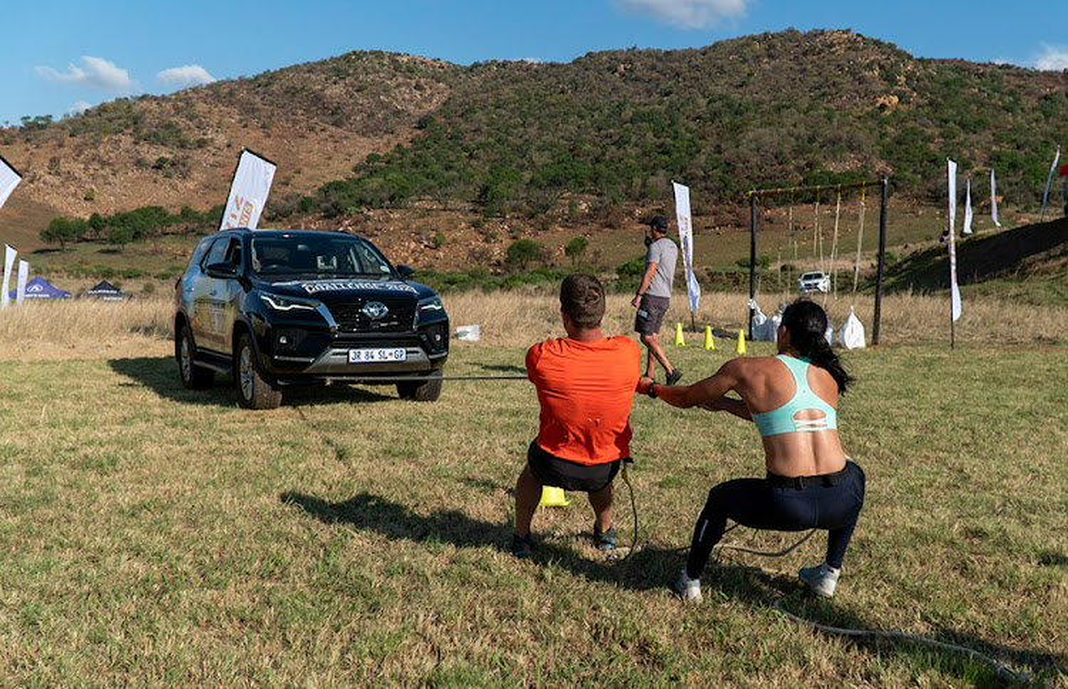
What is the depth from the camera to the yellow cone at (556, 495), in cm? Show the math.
Opposite edges: (539, 501), (569, 501)
True size across the view ≈ 17.7 cm
Apparent size = 569 - 539 = 30 px
Focal length ≈ 790 px
Depth = focal length * true size / apparent size = 790 * 17.7 / 30 = 466.1 cm
